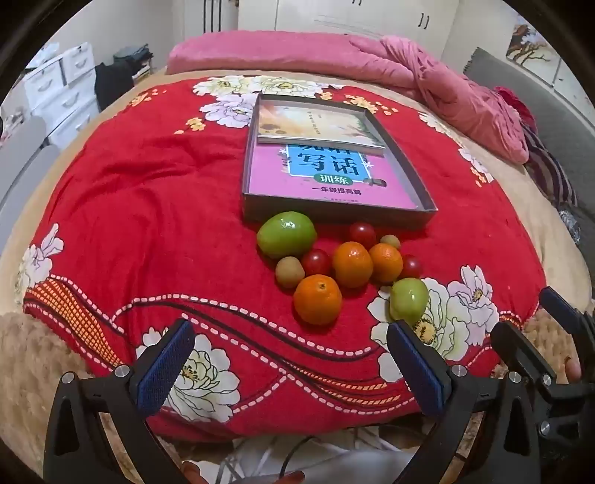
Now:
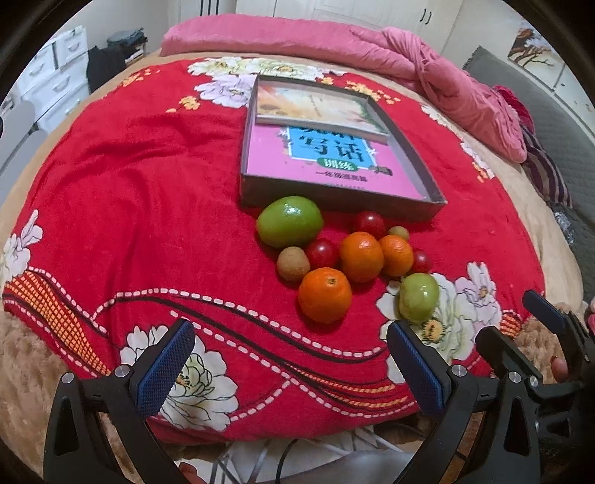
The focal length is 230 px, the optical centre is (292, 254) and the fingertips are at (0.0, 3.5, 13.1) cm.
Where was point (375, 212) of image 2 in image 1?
[366, 223]
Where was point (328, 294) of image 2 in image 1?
[318, 298]
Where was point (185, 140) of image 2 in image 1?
[193, 160]
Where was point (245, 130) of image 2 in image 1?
[247, 150]
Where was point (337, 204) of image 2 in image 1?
[332, 217]
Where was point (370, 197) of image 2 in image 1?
[363, 209]
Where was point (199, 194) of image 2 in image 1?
[207, 212]
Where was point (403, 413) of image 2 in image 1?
[398, 411]
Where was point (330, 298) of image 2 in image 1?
[320, 301]
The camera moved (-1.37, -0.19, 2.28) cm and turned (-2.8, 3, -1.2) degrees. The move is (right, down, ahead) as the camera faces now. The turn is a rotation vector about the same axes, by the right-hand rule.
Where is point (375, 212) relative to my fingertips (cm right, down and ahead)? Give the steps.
In image 1: (366, 223)
Lens distortion: small
Without the rotation = (366, 223) rotated by (2.8, -3, 1.2) degrees = (354, 213)
Disparity in x = 354 - 375 = -21 px
Pixels from centre = 354 - 292 = 62 px
Depth = (focal length * move right - pixels from centre * move ahead) / disparity = (230 * (-1.37) - 62 * 2.28) / (-21) = (-315.1 - 141.36) / (-21) = -456.46 / (-21) = 21.7 cm
Right of the camera ~ 8.2 cm
Down from the camera ~ -4.2 cm
From the fingertips = (right, down, depth) - fingertips = (8.2, -4.2, 21.7) - (0.0, 3.5, 13.1) = (8.2, -7.7, 8.6) cm
If I closed now, would that point be between the fingertips? no
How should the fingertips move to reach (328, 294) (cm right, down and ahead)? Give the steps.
In image 1: (318, 298)
Lens distortion: small
Without the rotation = (318, 298) rotated by (2.8, -3, 1.2) degrees = (305, 287)
Disparity in x = 305 - 328 = -23 px
Pixels from centre = 305 - 292 = 13 px
Depth = (focal length * move right - pixels from centre * move ahead) / disparity = (230 * (-1.37) - 13 * 2.28) / (-23) = (-315.1 - 29.64) / (-23) = -344.74 / (-23) = 15.0 cm
Right of the camera = (x - centre x) * depth / focal length = (328 - 292) * 15.0 / 230 = 2.3 cm
Down from the camera = (y - centre y) * depth / focal length = (294 - 254) * 15.0 / 230 = 2.6 cm
From the fingertips = (right, down, depth) - fingertips = (2.3, 2.6, 15.0) - (0.0, 3.5, 13.1) = (2.3, -0.9, 1.9) cm
If I closed now, would that point be between the fingertips? no
